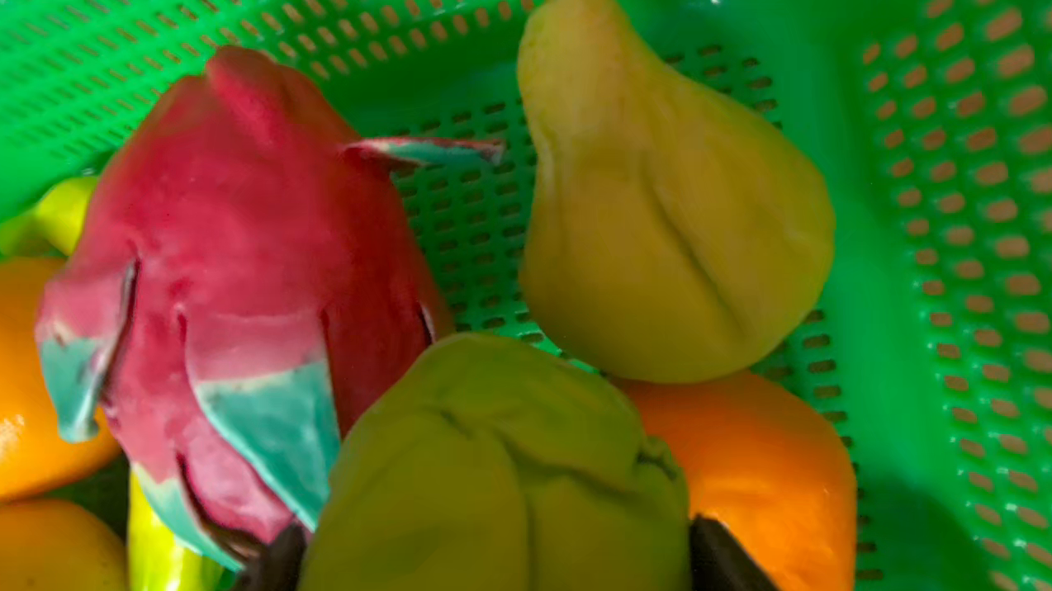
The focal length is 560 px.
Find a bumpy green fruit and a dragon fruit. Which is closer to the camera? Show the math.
Bumpy green fruit: at (481, 483), depth ≈ 7.0 cm
Dragon fruit: at (240, 267), depth ≈ 11.2 cm
Depths: 7.0 < 11.2
Closer to the camera: bumpy green fruit
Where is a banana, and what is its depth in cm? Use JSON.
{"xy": [166, 586], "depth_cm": 17.2}
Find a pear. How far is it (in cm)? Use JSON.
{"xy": [663, 208], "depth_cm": 10.9}
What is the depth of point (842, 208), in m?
0.156
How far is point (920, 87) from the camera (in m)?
0.132
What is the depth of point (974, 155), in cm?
12.2
